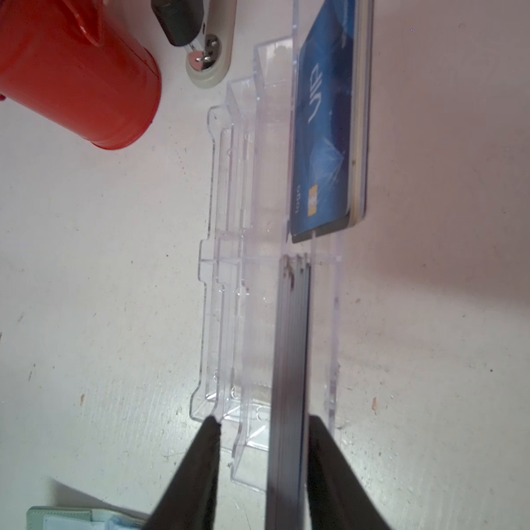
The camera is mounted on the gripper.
(1) How much reach is still needed along the approach axis to get level with the blue credit card?
Solution: 3.8 centimeters
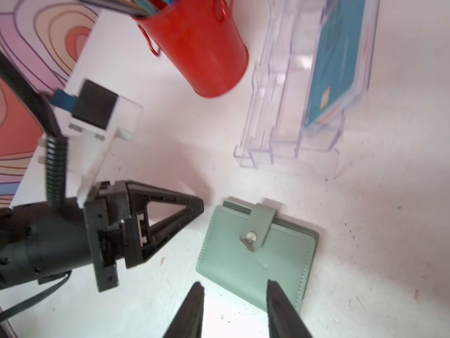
(2) How much reach is still needed along the approach axis to get level with the sage-green card holder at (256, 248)?
Solution: 7.6 centimeters
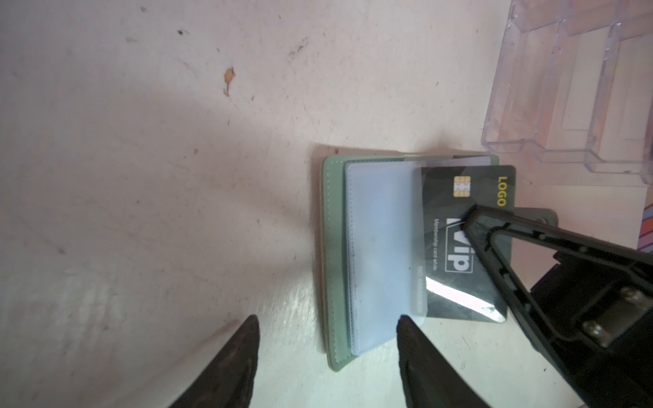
(3) How much reach is still needed along the approach axis to get level with the dark grey credit card?
Solution: 3.6 centimeters
